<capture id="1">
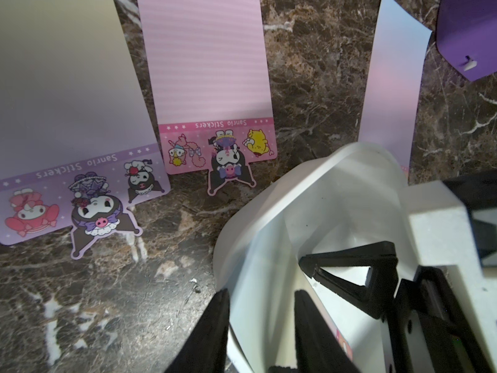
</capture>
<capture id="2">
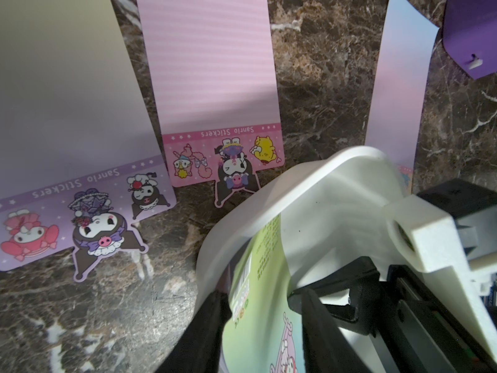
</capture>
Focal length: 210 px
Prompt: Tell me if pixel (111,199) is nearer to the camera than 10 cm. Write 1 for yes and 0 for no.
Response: 0

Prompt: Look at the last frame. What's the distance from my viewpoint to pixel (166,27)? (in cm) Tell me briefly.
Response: 14 cm or so.

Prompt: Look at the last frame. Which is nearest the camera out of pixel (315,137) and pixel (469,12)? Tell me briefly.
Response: Pixel (315,137), by the look of it.

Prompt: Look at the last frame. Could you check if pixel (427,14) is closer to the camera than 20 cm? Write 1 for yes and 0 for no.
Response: 0

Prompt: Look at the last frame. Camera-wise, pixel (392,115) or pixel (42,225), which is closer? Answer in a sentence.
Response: Pixel (42,225) sits closer.

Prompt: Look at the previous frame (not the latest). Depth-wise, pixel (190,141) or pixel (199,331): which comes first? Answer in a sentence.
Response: The nearer one is pixel (199,331).

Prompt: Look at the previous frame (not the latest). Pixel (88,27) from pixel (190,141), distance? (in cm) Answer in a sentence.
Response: My estimate is 9 cm.

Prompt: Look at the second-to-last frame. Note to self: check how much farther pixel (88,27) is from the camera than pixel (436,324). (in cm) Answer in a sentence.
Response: It's 4 cm farther away.

